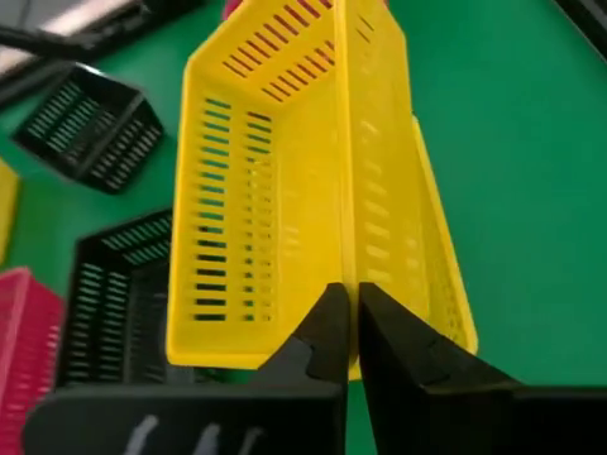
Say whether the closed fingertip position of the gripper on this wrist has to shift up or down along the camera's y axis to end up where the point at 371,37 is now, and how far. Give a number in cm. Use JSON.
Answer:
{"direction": "up", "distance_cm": 8.6}

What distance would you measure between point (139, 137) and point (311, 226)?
0.269 metres

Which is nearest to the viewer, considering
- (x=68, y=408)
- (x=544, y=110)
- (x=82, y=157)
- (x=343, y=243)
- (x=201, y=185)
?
(x=68, y=408)

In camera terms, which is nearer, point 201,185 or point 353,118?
point 353,118

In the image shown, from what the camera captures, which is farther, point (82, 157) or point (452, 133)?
point (82, 157)

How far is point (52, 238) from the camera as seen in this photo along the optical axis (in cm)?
42.0

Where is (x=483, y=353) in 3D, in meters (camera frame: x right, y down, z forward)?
(0.102, 0.071, 0.228)

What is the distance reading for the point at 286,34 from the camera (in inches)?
7.60

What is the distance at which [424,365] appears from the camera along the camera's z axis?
0.206ft

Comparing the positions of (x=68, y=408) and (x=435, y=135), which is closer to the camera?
(x=68, y=408)

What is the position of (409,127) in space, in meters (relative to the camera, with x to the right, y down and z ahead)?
(0.040, -0.038, 0.156)

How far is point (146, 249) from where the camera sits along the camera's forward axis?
1.090ft

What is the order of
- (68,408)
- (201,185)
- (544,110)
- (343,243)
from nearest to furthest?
(68,408)
(343,243)
(201,185)
(544,110)

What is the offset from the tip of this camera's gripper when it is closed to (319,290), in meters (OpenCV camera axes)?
(-0.005, 0.010, 0.079)

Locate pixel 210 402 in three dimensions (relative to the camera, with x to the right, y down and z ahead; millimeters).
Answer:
(-8, 15, 34)

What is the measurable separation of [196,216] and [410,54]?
10.06 inches

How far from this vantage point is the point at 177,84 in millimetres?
458

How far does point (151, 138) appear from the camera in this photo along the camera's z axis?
40.7cm

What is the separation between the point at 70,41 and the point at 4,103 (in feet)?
0.499

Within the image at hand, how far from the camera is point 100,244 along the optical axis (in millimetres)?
324

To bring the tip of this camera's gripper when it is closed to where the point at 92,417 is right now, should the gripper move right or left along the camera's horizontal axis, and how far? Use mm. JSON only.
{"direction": "left", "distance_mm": 31}

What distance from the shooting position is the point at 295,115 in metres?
0.219

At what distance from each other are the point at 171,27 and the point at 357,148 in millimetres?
498

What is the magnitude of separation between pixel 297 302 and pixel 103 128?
38.0cm

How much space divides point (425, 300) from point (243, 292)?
90mm

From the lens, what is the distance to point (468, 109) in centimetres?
30.2

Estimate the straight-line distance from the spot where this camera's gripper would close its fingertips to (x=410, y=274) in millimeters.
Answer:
34
